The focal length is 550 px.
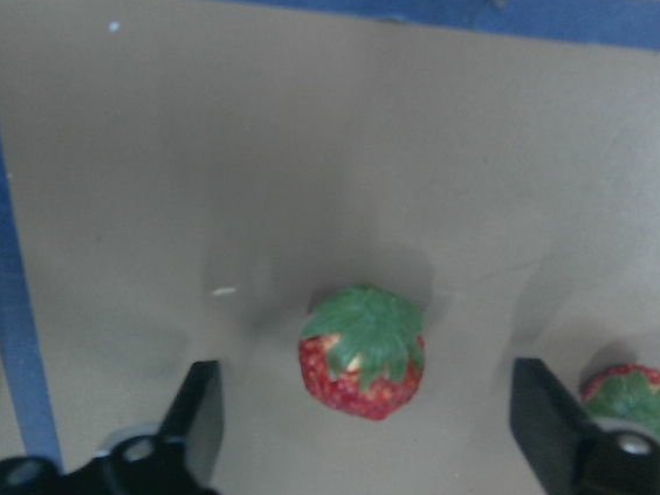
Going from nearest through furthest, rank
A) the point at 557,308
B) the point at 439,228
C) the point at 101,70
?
the point at 101,70 → the point at 439,228 → the point at 557,308

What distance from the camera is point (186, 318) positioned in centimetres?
13.9

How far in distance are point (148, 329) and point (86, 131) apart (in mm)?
54

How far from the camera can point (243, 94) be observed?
108 mm

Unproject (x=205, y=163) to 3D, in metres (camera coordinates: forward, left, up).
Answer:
(0.116, 0.026, 0.018)

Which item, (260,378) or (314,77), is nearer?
(314,77)

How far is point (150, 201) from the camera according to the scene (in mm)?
119

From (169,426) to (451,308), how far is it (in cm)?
7.8

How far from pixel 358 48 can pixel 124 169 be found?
54 millimetres

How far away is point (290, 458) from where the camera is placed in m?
0.18

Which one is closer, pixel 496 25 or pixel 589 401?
pixel 496 25

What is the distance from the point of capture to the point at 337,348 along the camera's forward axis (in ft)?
0.44

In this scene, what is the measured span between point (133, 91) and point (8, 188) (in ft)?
0.12

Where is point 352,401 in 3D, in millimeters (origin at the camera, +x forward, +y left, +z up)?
(138, -6, -39)

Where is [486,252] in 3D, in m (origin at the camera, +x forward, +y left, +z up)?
(0.139, -0.040, -0.001)

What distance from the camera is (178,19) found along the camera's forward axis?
0.325 feet

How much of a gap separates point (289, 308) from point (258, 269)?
15 mm

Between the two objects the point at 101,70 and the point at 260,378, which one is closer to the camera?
the point at 101,70

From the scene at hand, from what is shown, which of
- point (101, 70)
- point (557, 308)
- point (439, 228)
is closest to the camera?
point (101, 70)

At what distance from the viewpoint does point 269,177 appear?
119mm

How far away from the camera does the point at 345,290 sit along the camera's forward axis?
140mm

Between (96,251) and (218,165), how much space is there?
3.6 cm

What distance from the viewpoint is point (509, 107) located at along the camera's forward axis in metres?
0.12
